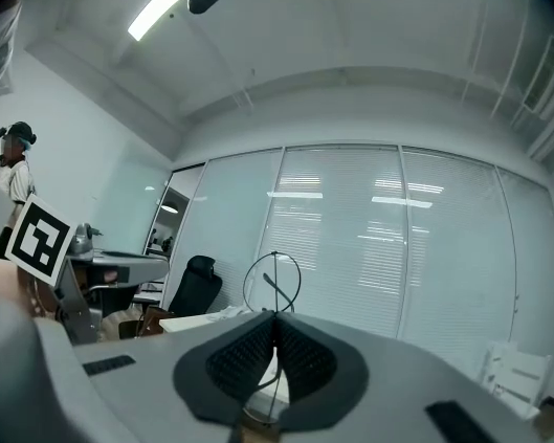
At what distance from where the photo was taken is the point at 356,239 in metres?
1.048

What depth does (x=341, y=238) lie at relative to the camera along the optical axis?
3.584ft

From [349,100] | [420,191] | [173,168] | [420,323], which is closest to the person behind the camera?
[420,323]

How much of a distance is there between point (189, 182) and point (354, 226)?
271.3cm

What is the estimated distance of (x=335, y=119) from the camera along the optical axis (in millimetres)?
1559

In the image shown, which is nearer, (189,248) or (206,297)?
(206,297)

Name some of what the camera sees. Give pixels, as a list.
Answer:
- round lens [271, 281]

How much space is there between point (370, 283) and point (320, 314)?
1.300 ft

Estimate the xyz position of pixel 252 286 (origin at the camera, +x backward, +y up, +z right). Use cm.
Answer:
(-119.6, -51.8, -19.7)

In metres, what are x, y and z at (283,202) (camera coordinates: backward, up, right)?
(-1.396, 0.168, 0.055)

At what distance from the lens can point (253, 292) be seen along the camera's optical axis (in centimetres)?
117.1

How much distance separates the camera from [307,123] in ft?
5.522

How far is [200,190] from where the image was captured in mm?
1926

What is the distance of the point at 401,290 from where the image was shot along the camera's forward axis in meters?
0.802

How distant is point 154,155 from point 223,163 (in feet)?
4.589

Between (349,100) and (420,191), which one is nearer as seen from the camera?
(420,191)

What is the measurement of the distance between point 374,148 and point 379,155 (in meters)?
0.103

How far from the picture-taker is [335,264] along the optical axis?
1.039 metres
